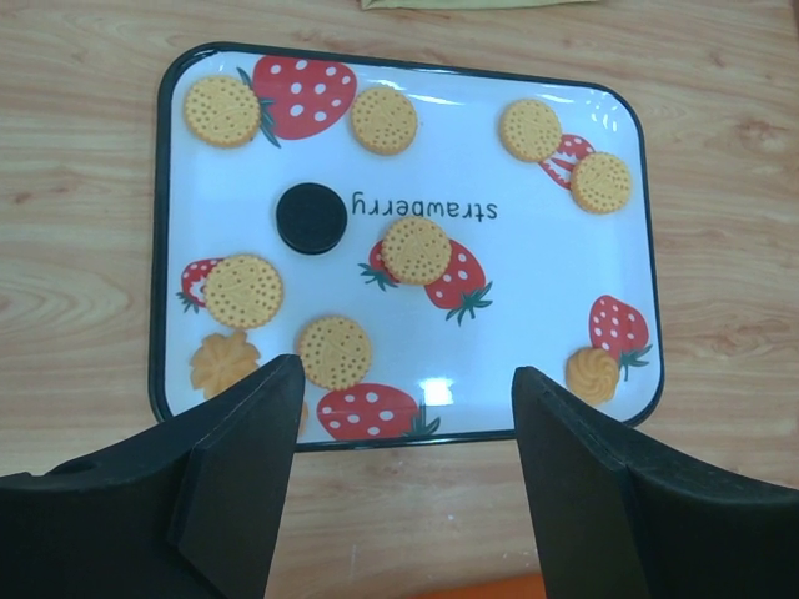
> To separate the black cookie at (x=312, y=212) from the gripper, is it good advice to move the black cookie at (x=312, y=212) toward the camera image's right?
no
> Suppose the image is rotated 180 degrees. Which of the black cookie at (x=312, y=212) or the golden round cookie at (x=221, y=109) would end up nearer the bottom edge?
the golden round cookie
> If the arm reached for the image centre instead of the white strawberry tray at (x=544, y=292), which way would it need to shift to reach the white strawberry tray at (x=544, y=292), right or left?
right
